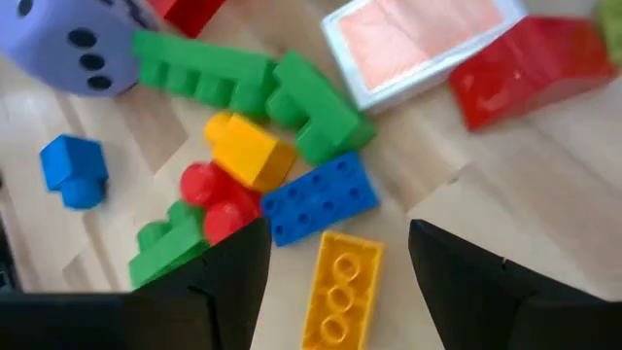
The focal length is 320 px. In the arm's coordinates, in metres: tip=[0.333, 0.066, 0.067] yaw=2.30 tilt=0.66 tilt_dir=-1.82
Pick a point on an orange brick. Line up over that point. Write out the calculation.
Orange brick: at (339, 291)
Spot straight below the gripper: (385, 231)
Gap right in the picture ~ -0.021 m
Gap up in the picture ~ -0.031 m
Picture right, in the arm's axes = (cos(yaw), sin(yaw)) = (cos(2.30), sin(2.30)) = (-0.666, 0.746)
Picture up, in the arm's axes = (-sin(yaw), cos(yaw)) = (-0.746, -0.666)
Move = gap right * picture right + gap up * picture up = -0.021 * (-0.666, 0.746) + (-0.031) * (-0.746, -0.666) = (0.037, 0.005) m
New position = tip + move = (0.333, 0.066) + (0.037, 0.005) = (0.370, 0.071) m
Length of the move = sqrt(0.037**2 + 0.005**2) = 0.037 m
Lined up already (within 0.02 m)? 0.037 >= 0.02, so no
